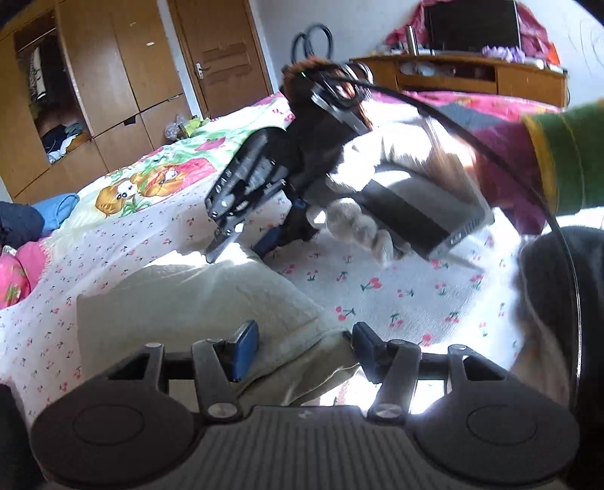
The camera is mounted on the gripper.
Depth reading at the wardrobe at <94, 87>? About 1.30 m.
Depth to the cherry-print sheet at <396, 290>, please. About 0.22 m.
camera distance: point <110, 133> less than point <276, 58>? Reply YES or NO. YES.
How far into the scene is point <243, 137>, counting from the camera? About 0.69 m.
